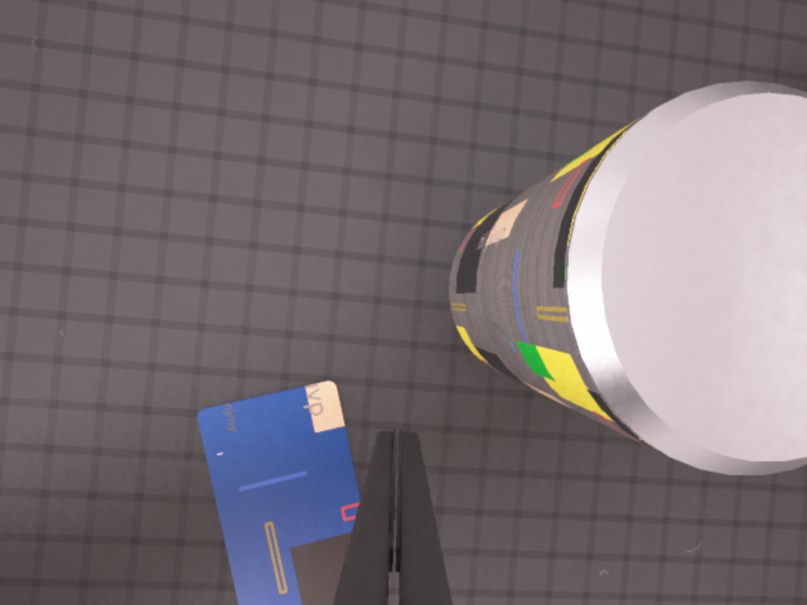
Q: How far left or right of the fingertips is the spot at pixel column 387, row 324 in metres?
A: left 0.005 m
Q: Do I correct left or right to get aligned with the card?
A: left
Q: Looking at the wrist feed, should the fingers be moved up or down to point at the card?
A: down
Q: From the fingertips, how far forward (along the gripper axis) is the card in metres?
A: 0.017 m
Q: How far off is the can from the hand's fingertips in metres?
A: 0.090 m
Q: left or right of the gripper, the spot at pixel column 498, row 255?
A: right
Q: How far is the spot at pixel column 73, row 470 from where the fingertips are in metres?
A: 0.127 m
